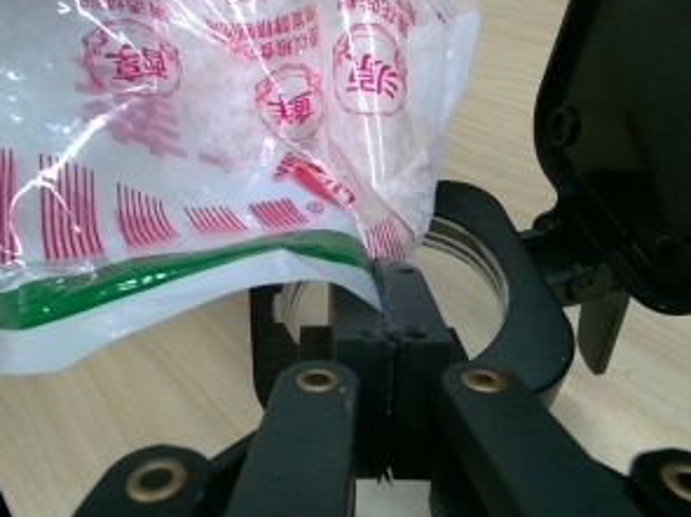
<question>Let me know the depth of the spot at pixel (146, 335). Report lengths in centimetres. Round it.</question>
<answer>Somewhere near 23 centimetres.</answer>
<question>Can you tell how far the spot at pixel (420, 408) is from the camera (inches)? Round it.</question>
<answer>3 inches.</answer>
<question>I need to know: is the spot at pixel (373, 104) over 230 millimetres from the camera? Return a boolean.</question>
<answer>false</answer>
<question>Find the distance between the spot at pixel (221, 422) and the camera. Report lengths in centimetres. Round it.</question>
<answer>I'd estimate 20 centimetres.</answer>
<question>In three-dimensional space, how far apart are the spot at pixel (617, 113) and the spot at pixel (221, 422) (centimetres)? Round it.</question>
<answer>Roughly 17 centimetres.</answer>
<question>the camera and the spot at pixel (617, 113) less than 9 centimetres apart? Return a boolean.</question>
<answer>false</answer>
